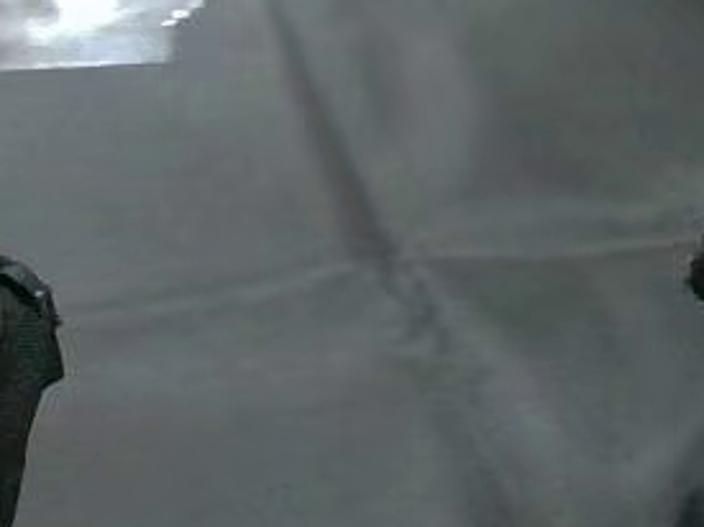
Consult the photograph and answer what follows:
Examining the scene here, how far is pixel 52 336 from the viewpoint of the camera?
0.100 m

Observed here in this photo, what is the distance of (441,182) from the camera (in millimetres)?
220

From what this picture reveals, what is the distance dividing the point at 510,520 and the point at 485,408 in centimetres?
2.1

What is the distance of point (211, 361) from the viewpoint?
0.598ft

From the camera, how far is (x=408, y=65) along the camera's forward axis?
0.249 meters

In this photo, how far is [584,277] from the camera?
0.670 ft

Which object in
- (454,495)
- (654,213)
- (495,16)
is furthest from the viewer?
(495,16)

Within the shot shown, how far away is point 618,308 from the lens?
200mm

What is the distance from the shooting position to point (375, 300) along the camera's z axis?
19.6 centimetres

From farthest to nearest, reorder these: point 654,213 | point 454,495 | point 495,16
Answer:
point 495,16 → point 654,213 → point 454,495

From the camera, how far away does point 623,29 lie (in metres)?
0.274

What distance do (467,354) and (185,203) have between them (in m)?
0.064

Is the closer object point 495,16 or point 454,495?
point 454,495

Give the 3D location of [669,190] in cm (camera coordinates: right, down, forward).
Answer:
(6.9, -1.6, 22.7)

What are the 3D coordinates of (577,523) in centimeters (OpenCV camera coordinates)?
(3.6, 4.2, 17.1)

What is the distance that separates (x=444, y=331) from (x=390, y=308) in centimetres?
1.1

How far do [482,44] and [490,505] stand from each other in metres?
0.130

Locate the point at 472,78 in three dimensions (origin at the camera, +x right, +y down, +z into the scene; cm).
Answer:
(2.9, -4.5, 24.9)

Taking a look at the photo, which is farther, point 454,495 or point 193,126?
point 193,126

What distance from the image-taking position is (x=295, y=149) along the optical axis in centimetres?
22.3

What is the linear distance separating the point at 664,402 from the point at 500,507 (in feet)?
0.122
